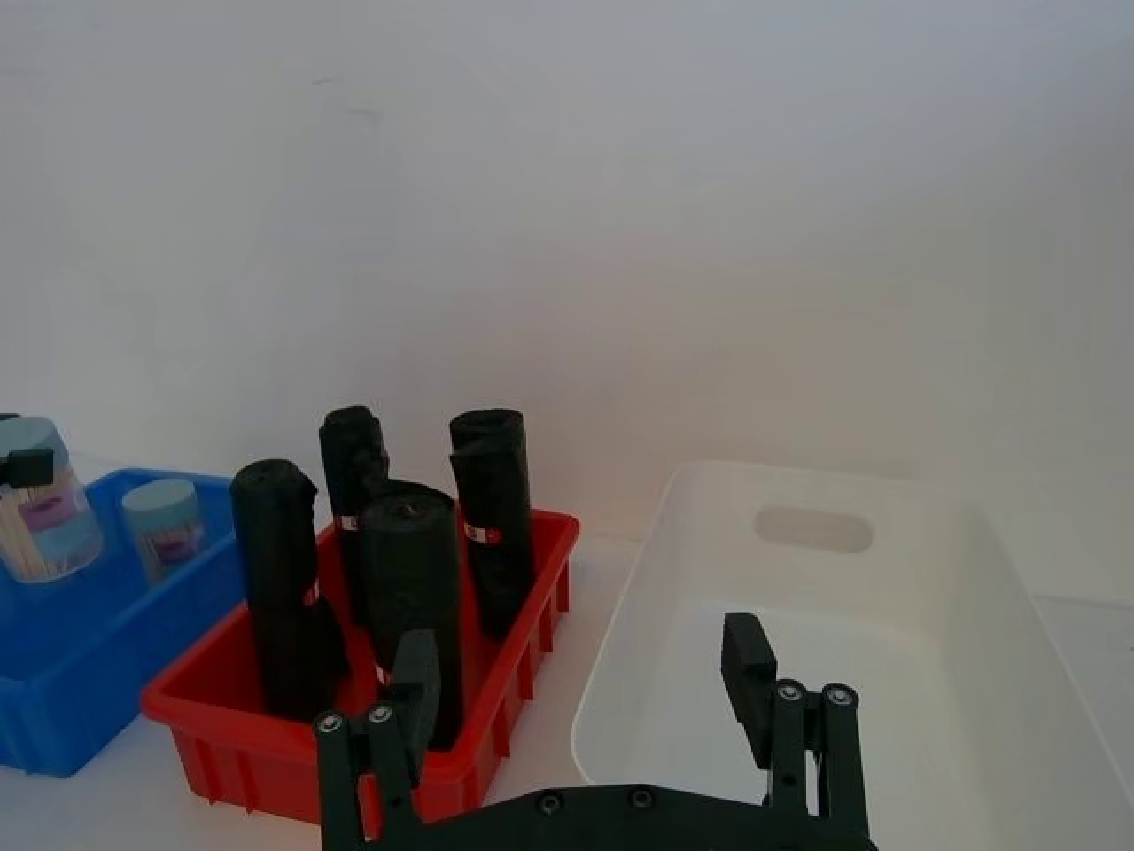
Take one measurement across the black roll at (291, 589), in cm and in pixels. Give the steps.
Physical size ≈ 3.7 cm
Endpoints: (247, 597), (317, 585)
Size in pixels = √((317 − 247)² + (597 − 585)²) = 71 px
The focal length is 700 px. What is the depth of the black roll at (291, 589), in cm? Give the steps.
Distance = focal length × physical size ÷ size in pixels = 700 × 3.7 ÷ 71 = 36.5 cm
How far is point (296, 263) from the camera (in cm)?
61.1
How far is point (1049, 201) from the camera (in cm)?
43.9
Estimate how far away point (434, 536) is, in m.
0.33
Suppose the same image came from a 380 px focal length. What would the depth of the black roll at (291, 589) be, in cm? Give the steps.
Distance = focal length × physical size ÷ size in pixels = 380 × 3.7 ÷ 71 = 19.8 cm
